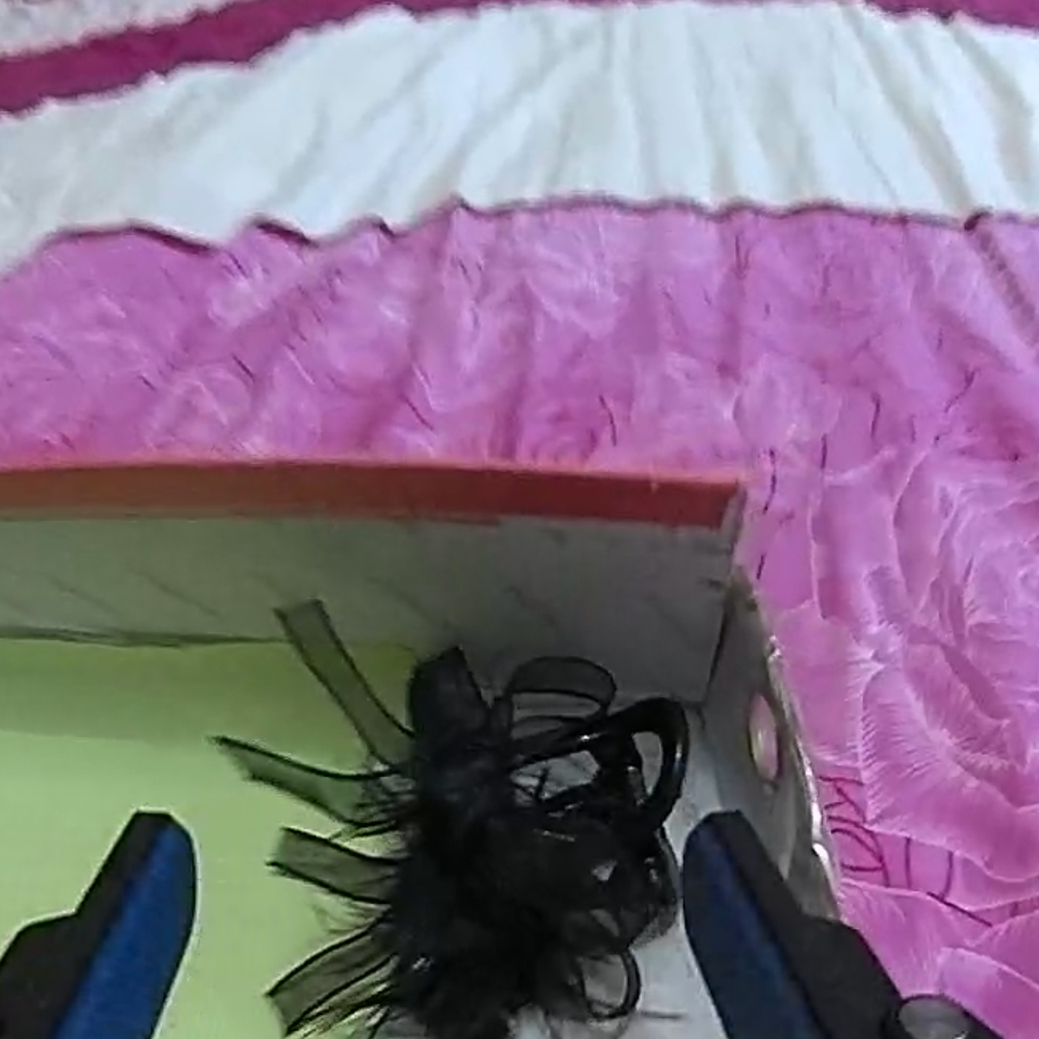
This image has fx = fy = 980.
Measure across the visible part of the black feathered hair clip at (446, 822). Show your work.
Actual span ≈ 7.4 cm
Opposite edges: (402, 1036), (476, 681)
Span in the image = √((476 - 402)² + (1036 - 681)²) = 363 px
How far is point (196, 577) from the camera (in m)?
0.197
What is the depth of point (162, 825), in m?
0.112
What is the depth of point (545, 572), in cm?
17.6
